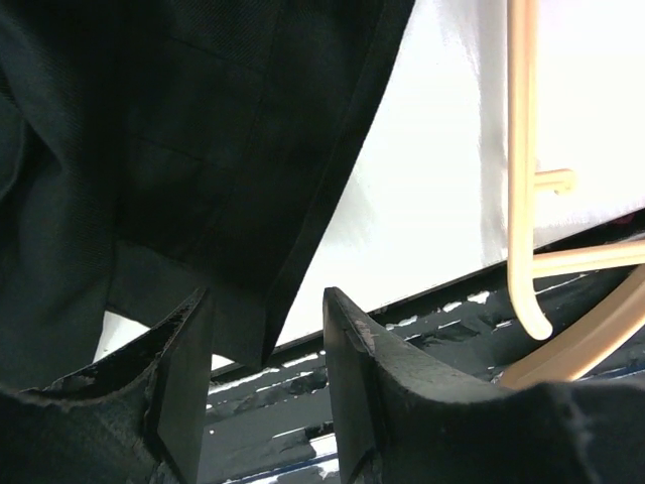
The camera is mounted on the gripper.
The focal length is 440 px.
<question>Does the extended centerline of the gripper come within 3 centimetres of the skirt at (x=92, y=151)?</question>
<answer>no</answer>
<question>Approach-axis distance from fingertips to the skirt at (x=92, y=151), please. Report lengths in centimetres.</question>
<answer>3.7 centimetres along the approach axis.</answer>
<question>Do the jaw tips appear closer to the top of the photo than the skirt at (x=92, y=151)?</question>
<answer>No.</answer>
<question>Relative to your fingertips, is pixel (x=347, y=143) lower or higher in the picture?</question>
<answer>Pixel (x=347, y=143) is higher in the picture.</answer>
